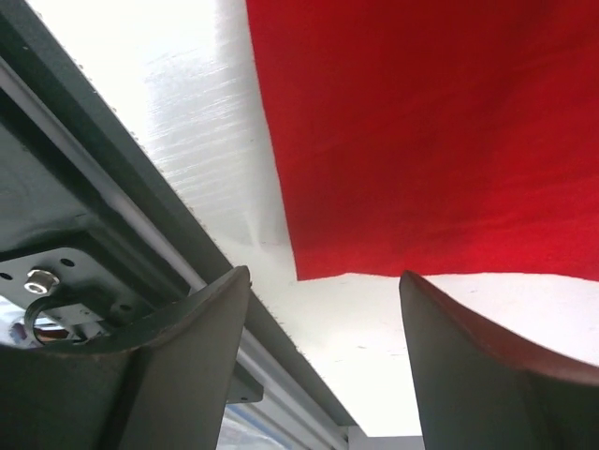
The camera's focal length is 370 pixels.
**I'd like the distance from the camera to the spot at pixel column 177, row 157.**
0.128 m

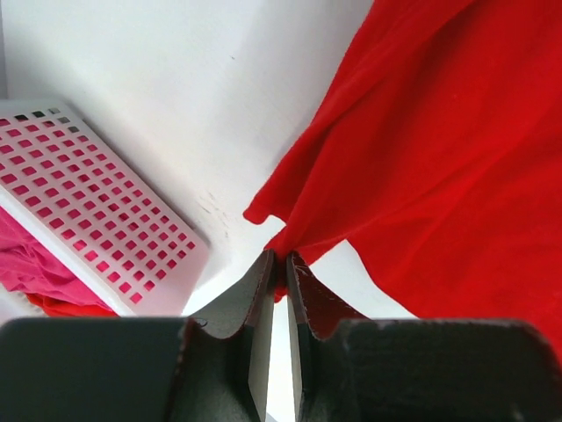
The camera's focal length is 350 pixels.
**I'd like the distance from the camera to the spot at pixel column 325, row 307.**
0.085 m

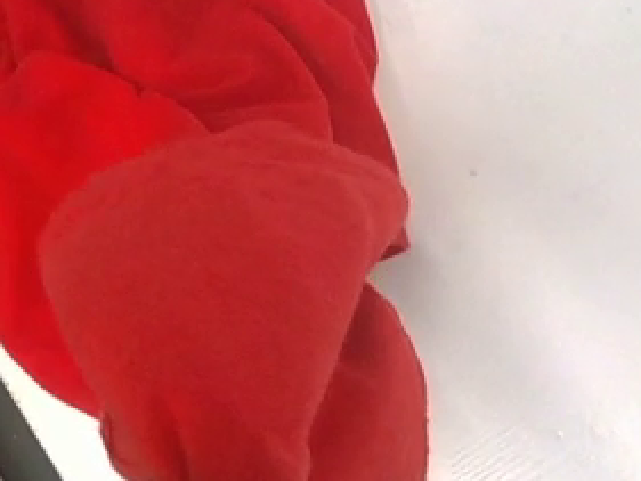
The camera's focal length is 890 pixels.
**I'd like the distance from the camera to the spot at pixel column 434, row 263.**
0.455 m

